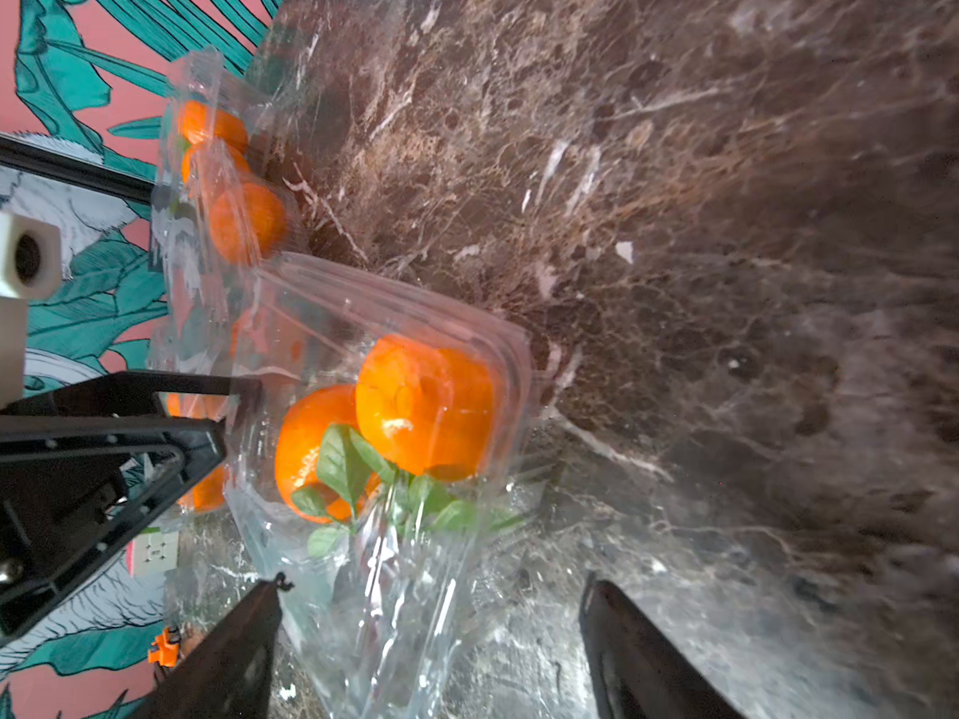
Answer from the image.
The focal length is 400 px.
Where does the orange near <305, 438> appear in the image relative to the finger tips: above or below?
above

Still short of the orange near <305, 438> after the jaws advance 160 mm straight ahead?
no

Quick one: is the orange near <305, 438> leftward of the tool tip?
yes

